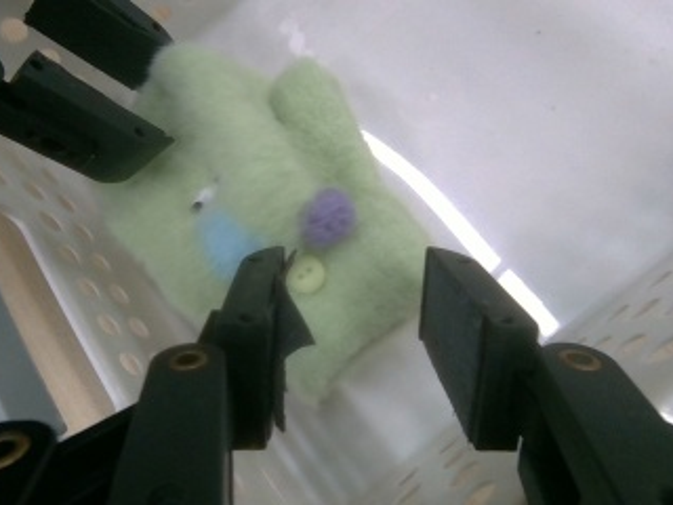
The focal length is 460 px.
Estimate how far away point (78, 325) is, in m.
0.14
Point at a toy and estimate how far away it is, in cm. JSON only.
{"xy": [261, 182], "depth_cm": 12.4}
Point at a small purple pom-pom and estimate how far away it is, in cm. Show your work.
Position in the image: (331, 215)
Opposite edges: (329, 188), (329, 245)
Apparent span = 245 − 188 = 57 px
True span ≈ 1.6 cm
Distance from the camera = focal length × true span / apparent span = 460 × 1.6 / 57 = 12.9 cm
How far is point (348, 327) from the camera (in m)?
0.13
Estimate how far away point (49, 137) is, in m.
0.12
